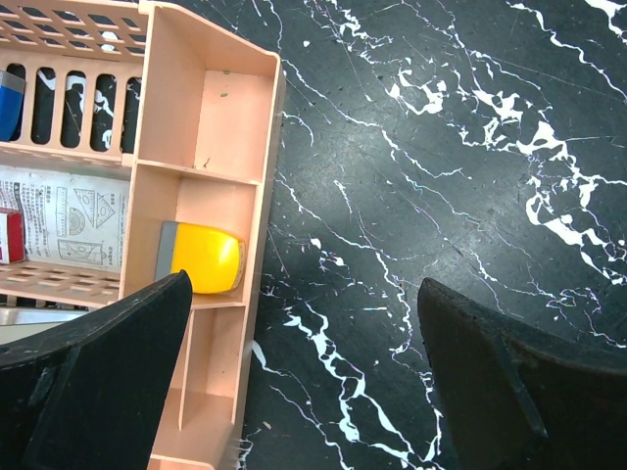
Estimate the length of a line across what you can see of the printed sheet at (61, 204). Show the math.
True span ≈ 7.0 cm
Endpoints: (55, 263), (65, 172)
Span in the image = sqrt((65 - 55)^2 + (263 - 172)^2) = 92 px
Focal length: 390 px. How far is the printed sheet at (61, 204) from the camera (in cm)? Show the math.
Distance from the camera = focal length * true span / span in the image = 390 * 7.0 / 92 = 29.7 cm
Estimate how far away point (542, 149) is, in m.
0.276
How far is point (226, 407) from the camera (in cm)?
27.0
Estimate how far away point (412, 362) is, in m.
0.289
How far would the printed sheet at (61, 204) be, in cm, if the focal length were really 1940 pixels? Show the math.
Distance from the camera = focal length * true span / span in the image = 1940 * 7.0 / 92 = 147.6 cm
